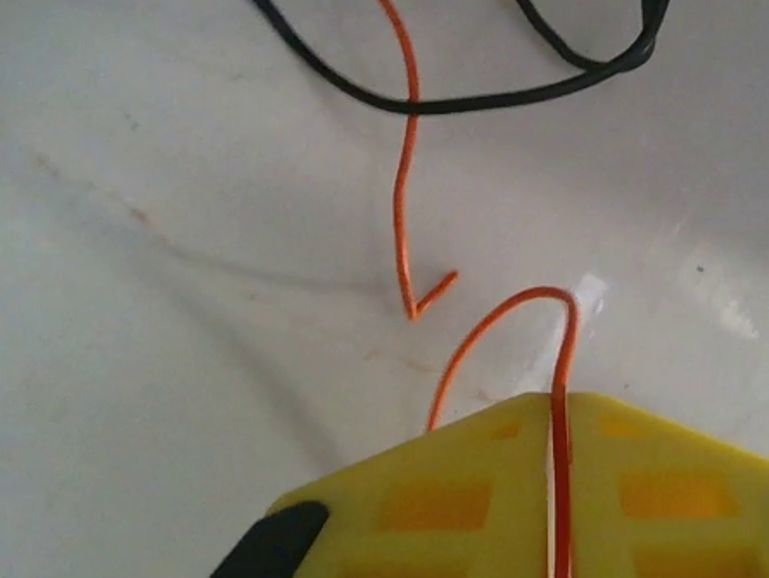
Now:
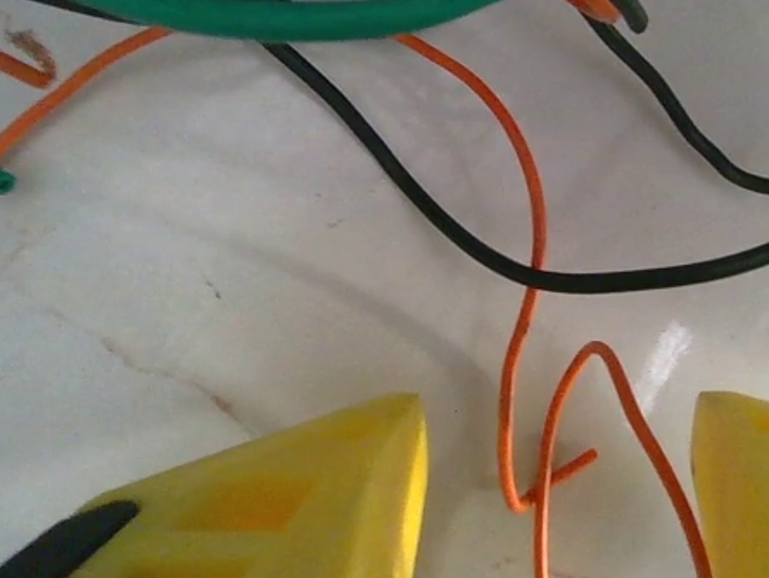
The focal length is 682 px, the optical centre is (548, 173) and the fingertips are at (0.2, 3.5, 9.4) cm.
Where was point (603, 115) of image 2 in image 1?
[468, 6]
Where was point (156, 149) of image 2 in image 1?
[82, 3]
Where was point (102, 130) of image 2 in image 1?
out of view
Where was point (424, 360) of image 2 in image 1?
[320, 188]
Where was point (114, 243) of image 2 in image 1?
[45, 76]
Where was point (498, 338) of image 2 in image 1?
[383, 173]
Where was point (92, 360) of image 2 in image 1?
[25, 171]
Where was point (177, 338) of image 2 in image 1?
[98, 157]
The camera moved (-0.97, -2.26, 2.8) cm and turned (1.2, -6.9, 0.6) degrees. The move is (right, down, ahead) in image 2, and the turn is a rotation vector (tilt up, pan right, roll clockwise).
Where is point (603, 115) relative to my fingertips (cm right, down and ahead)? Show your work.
Match in image 1: (468, 6)
Lens distortion: small
Corrected for the turn = (468, 6) rotated by (-1.2, 6.9, -0.6) degrees = (549, 23)
Parallax in y = 23 - 115 = -92 px
Pixels from centre = 23 - 173 = -150 px
Depth = (focal length × move down - pixels from centre × move ahead) / parallax = (682 × (-2.26) - (-150) × 2.8) / (-92) = (-1541.32 - (-420)) / (-92) = -1121.32 / (-92) = 12.2 cm
Right of the camera = (x - centre x) × depth / focal length = (603 - 548) × 12.2 / 682 = 1.0 cm
Down from the camera = (y - centre y) × depth / focal length = (115 - 173) × 12.2 / 682 = -1.0 cm
From the fingertips = (right, down, depth) - fingertips = (1.0, -1.0, 12.2) - (0.2, 3.5, 9.4) = (0.8, -4.5, 2.8) cm
Would the fingertips close on that exact spot? no
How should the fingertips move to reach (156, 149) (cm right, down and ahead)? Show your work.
Match in image 1: (82, 3)
Lens distortion: small
Corrected for the turn = (82, 3) rotated by (-1.2, 6.9, -0.6) degrees = (194, 33)
Parallax in y = 33 - 149 = -116 px
Pixels from centre = 33 - 173 = -140 px
Depth = (focal length × move down - pixels from centre × move ahead) / parallax = (682 × (-2.26) - (-140) × 2.8) / (-116) = (-1541.32 - (-392)) / (-116) = -1149.32 / (-116) = 9.9 cm
Right of the camera = (x - centre x) × depth / focal length = (156 - 548) × 9.9 / 682 = -5.7 cm
Down from the camera = (y - centre y) × depth / focal length = (149 - 173) × 9.9 / 682 = -0.3 cm
From the fingertips = (right, down, depth) - fingertips = (-5.7, -0.3, 9.9) - (0.2, 3.5, 9.4) = (-5.9, -3.8, 0.5) cm
Would the fingertips close on that exact spot? no
